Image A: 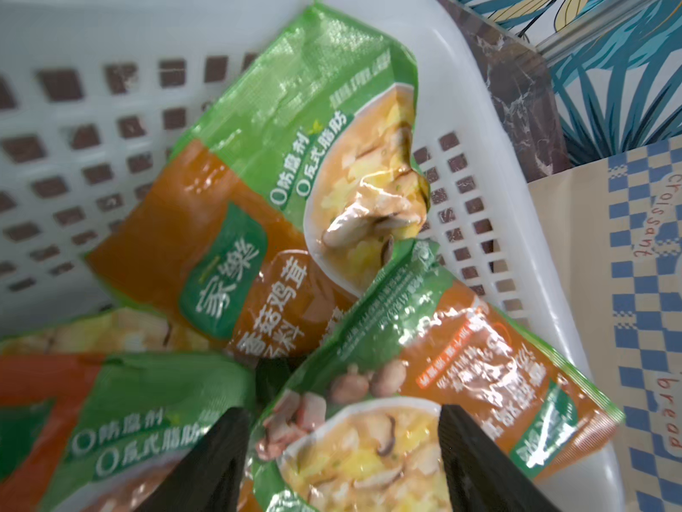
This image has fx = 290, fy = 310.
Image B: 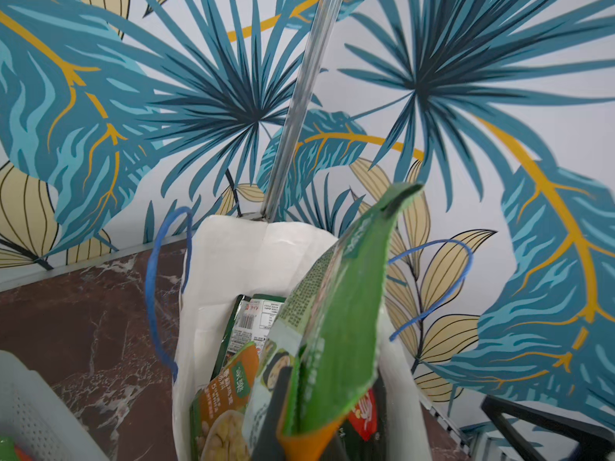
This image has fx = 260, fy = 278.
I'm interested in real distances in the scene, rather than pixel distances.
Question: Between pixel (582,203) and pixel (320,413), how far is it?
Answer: about 49.3 centimeters

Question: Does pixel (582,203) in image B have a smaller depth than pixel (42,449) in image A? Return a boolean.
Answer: false

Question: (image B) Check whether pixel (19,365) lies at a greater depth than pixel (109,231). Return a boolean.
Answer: false

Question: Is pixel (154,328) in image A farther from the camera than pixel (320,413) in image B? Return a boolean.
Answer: true

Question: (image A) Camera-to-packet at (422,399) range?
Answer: about 12.0 centimeters

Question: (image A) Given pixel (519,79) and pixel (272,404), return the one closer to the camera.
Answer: pixel (272,404)

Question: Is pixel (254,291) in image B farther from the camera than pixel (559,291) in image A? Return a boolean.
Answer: true

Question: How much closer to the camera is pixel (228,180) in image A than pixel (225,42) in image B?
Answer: 37.8 centimeters

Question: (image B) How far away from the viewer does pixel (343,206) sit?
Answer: about 65.5 centimeters

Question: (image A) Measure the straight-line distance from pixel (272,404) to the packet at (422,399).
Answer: about 6.2 centimeters

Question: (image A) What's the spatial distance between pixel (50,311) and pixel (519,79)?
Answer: about 56.7 centimeters

